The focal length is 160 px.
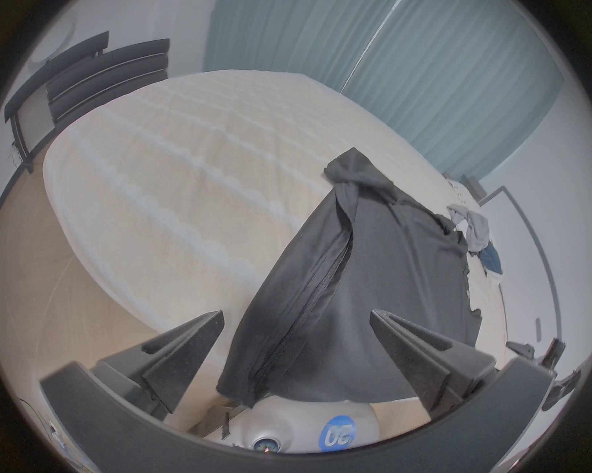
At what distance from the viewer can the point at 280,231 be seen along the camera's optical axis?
16.3cm

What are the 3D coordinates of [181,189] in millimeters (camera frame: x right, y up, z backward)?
(-117, 48, -139)

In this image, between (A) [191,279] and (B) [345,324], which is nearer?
(A) [191,279]

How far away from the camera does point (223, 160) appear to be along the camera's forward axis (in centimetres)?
17.9

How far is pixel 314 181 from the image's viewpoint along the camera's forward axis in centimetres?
22.3

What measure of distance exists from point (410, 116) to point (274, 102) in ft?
4.712

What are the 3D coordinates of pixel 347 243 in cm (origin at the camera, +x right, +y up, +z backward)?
(6.0, -0.9, -17.8)

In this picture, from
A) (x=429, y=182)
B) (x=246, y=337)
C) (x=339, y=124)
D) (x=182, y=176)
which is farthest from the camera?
(x=429, y=182)

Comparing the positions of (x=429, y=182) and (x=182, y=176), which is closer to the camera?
(x=182, y=176)

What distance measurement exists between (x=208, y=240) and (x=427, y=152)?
1.868 m

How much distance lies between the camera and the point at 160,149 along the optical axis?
14.9 centimetres

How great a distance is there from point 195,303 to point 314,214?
15.2 cm

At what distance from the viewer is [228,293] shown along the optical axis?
0.118m

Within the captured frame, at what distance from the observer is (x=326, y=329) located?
130 mm

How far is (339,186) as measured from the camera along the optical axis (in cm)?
22.2

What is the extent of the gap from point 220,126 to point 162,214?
0.579 feet

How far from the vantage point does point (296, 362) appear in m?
0.109

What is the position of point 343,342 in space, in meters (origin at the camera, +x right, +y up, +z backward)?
(0.045, -0.100, -0.128)

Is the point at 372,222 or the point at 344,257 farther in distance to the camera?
the point at 372,222

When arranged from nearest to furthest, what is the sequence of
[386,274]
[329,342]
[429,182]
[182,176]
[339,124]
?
[329,342], [182,176], [386,274], [339,124], [429,182]

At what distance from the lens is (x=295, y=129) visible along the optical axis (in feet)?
0.936

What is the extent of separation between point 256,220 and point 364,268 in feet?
0.438
